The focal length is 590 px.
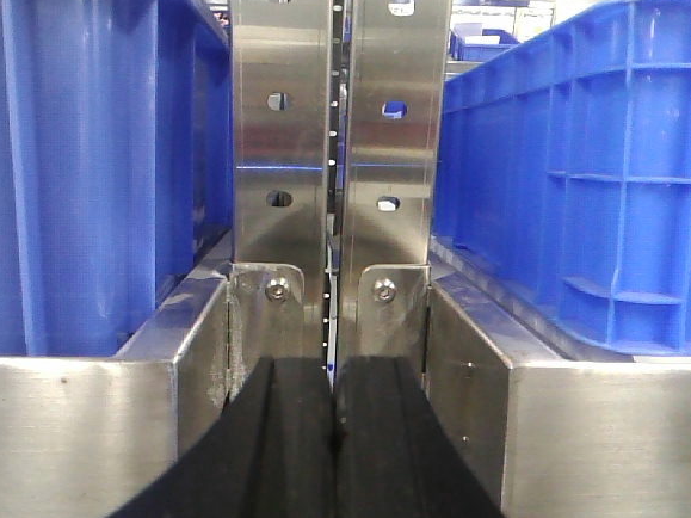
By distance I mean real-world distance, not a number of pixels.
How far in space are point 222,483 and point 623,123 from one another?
0.254m

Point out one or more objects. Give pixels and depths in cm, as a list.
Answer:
- steel rail (63, 435): 19.4 cm
- blue bin (587, 171): 29.3 cm

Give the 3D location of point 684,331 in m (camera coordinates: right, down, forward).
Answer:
(0.145, 0.031, 0.262)

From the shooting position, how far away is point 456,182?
0.544 m

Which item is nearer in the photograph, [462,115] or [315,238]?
[315,238]

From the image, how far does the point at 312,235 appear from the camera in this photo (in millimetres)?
310

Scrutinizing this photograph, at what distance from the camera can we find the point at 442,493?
0.075 m

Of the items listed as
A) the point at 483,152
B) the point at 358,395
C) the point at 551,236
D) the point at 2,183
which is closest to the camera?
the point at 358,395

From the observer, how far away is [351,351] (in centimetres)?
33.4

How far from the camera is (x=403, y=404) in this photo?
9.4 centimetres

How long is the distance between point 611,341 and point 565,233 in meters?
0.070

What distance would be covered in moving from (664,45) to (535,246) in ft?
0.400

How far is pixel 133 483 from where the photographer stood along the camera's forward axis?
0.645 ft

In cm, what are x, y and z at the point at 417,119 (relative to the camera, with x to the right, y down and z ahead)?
(3.7, -7.3, 30.6)

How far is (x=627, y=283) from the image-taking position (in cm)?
27.1

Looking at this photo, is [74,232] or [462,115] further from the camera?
[462,115]

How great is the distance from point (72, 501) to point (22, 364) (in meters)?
0.048

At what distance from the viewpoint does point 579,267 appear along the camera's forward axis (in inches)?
11.59
